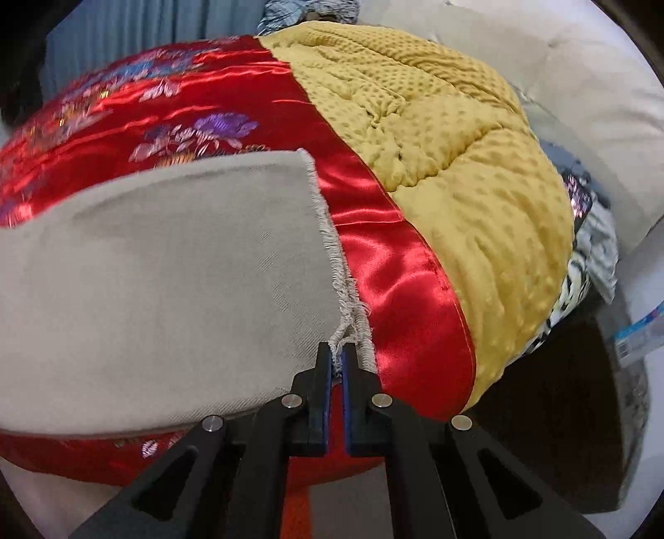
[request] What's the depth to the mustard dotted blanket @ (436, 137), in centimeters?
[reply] 22.1 centimeters.
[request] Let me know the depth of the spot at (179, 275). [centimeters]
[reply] 11.5 centimeters.
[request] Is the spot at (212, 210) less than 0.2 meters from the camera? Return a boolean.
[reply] True
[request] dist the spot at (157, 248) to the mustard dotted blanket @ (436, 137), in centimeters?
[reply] 26.7 centimeters.
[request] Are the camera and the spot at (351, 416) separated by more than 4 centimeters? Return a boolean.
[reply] True
